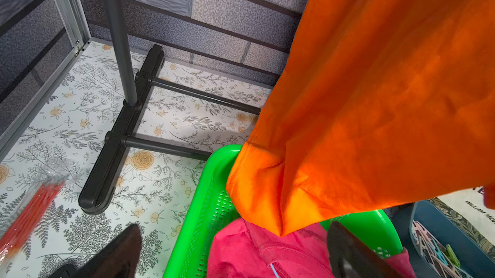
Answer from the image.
1. You're trying to reach the green basket located at 211,211. Move left or right? Reply in plain English.
To center on the green basket located at 211,211, the arm must translate left.
2. How far must the end effector move forward until its tips are level with the green basket located at 211,211? Reply in plain English.
Counting only the direction the gripper points, the green basket located at 211,211 is ahead of the jaw tips by 7.4 inches.
3. how should u move the fingers to reach the orange fabric t-shirt located at 375,132 (side, height, depth)
Reply in plain English.
In gripper coordinates, the offset from the fingertips to the orange fabric t-shirt located at 375,132 is 5.0 inches right, 0.2 inches up and 3.3 inches forward.
